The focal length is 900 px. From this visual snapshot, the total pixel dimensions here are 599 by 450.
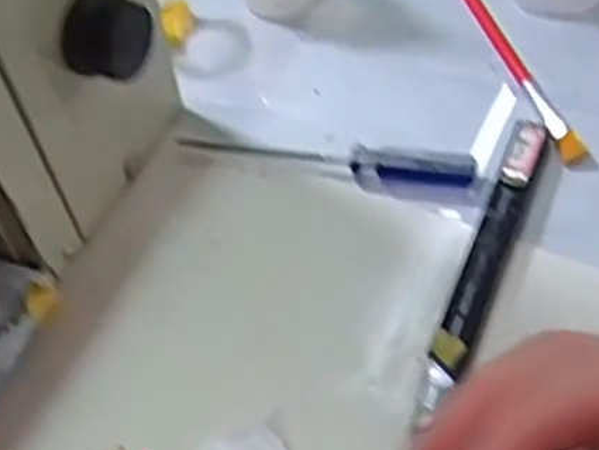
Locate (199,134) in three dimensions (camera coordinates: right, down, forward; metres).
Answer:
(-0.043, -0.039, 0.392)

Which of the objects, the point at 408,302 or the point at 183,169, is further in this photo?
the point at 183,169

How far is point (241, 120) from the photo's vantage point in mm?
401

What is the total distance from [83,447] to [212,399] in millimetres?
47

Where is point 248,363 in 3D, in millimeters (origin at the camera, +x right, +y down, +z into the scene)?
(-19, 51, 331)

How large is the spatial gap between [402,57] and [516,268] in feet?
0.42

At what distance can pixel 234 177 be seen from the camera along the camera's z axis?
1.247 feet

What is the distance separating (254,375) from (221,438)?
0.03 m

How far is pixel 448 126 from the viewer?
37.9cm

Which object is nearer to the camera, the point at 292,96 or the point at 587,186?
the point at 587,186

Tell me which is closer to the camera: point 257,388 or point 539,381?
point 539,381

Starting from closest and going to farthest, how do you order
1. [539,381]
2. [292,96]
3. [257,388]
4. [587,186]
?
1. [539,381]
2. [257,388]
3. [587,186]
4. [292,96]

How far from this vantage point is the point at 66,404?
327 millimetres

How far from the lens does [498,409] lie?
0.21 m

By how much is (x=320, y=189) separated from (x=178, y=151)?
6.6 centimetres

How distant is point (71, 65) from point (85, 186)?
0.06m

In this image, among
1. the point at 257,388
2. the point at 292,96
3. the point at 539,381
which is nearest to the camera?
the point at 539,381

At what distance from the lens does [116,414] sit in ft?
1.06

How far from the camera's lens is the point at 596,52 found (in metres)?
0.39

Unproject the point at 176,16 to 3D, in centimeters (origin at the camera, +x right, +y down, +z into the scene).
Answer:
(-5.9, -10.0, 43.4)

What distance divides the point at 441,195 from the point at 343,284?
2.23 inches

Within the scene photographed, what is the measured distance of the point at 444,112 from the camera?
388mm

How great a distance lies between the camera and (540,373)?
21.7cm
